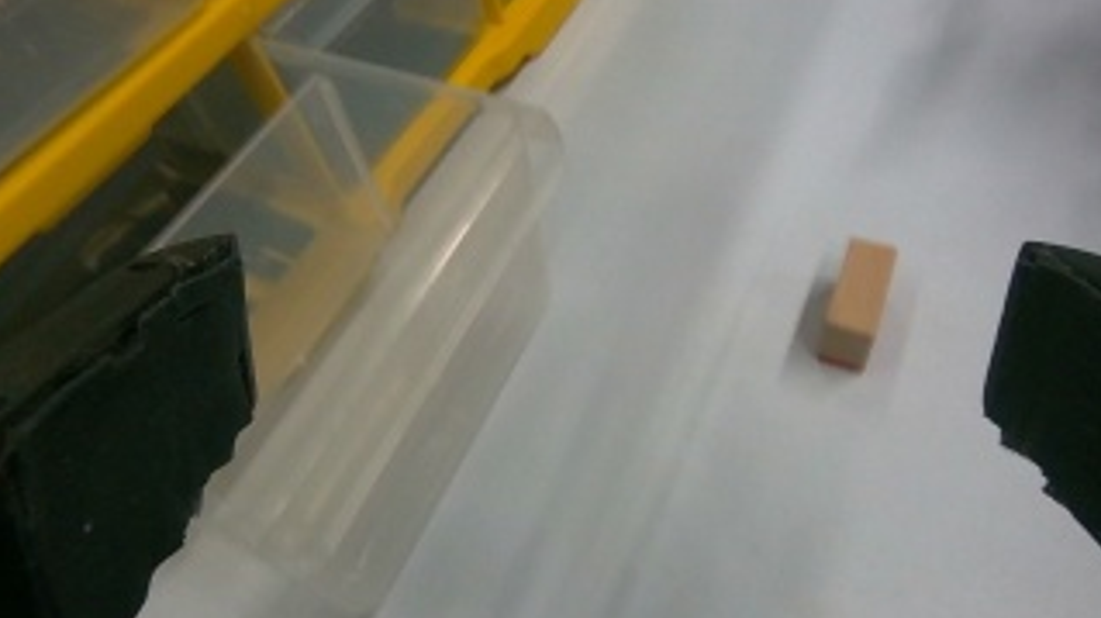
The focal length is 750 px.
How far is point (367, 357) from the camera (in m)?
0.15
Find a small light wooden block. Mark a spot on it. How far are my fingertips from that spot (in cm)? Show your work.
Where the fingertips would meet: at (612, 288), depth ≈ 11.4 cm
Small light wooden block: at (861, 291), depth ≈ 23.1 cm
Forward = object depth − fingertip depth = 23.1 − 11.4 = 11.7 cm
Right of the fingertips ≈ 8.7 cm
Down from the fingertips ≈ 0.9 cm
Straight-line distance = √(forward² + right² + down²) = √(11.7² + 8.7² + 0.9²) = 14.6 cm
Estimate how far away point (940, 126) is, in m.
0.30
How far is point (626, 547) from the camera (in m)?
0.22
